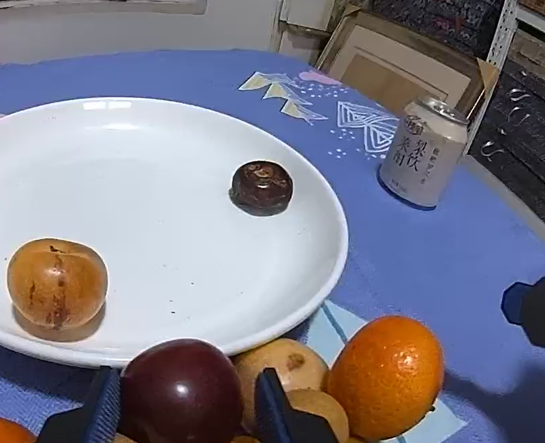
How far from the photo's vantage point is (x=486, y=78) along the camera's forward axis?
1.06m

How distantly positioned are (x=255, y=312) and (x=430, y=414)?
0.11m

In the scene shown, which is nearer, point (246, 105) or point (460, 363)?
point (460, 363)

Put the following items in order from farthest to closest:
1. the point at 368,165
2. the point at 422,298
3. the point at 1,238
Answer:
1. the point at 368,165
2. the point at 422,298
3. the point at 1,238

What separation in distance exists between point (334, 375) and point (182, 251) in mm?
121

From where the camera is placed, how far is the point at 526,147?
107.7 cm

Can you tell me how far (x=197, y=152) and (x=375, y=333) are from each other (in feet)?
0.72

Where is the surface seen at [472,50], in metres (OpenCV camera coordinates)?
(0.680, -0.572, 1.194)

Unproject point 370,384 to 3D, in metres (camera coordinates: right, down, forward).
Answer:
(0.035, 0.053, 0.133)

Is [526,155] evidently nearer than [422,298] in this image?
No

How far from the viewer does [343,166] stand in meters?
0.40

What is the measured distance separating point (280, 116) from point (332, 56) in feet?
3.93

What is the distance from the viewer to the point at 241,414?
4.74 inches

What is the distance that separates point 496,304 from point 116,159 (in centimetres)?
30.9

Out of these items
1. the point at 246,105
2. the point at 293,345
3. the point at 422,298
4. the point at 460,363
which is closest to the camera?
the point at 293,345

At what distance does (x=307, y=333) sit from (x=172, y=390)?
121mm

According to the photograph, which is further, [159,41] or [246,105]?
[159,41]

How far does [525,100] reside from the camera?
104.7cm

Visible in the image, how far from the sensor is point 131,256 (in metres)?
0.22

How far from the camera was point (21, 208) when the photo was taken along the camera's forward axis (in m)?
0.22

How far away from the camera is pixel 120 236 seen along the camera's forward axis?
0.751ft

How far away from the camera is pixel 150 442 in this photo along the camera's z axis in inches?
4.08

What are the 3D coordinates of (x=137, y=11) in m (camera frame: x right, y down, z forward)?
(-0.399, -0.699, 1.194)
